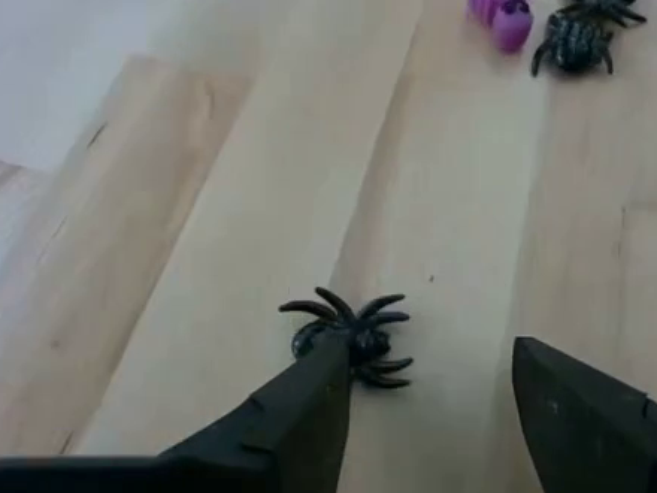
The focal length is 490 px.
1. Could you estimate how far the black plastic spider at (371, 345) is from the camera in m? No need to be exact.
0.12
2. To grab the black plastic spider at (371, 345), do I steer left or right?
left
